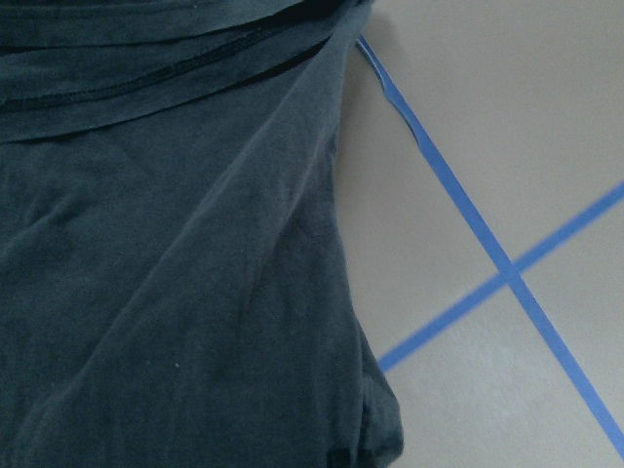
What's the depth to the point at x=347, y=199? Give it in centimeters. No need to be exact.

28 cm

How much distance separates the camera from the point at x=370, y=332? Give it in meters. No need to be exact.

0.28 m

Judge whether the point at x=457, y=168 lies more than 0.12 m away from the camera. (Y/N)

Y

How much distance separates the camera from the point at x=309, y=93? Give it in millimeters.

250 mm

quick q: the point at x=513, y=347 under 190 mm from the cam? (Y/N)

N

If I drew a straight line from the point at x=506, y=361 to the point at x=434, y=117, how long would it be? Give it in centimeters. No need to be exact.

16 cm

